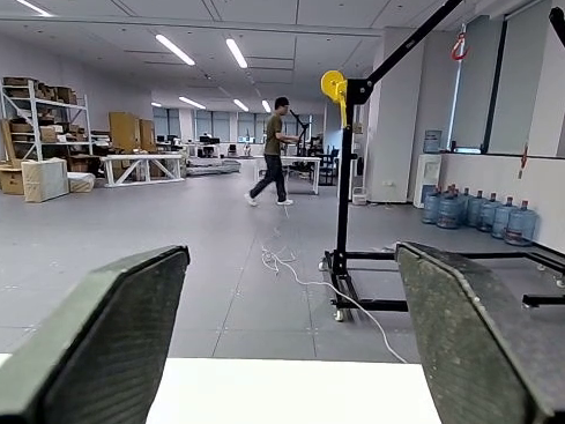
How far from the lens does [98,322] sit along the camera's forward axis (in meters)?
0.060

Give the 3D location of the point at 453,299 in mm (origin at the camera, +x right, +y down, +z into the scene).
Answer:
(34, 18, 69)

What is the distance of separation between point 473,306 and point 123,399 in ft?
0.225

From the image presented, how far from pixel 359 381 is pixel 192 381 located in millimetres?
188

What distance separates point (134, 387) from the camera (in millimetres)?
70

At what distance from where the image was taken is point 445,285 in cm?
7.2

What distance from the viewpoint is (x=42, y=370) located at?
0.167 feet

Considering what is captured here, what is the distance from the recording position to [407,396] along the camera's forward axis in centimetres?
36.4

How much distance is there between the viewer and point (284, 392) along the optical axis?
1.202 ft

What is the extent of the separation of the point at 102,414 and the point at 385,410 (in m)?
0.357

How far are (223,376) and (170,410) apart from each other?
6.9 centimetres

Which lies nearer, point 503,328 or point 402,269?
point 503,328

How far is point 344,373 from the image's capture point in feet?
1.310

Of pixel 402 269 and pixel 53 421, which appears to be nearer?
pixel 53 421

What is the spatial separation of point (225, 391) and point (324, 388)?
10.7cm

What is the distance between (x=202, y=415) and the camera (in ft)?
1.089

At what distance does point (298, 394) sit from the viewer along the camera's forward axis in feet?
1.190

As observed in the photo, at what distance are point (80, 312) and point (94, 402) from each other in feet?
0.051

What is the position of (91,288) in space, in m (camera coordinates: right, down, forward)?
(-0.036, 0.015, 0.067)

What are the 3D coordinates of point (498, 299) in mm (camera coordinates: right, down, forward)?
(40, 16, 63)
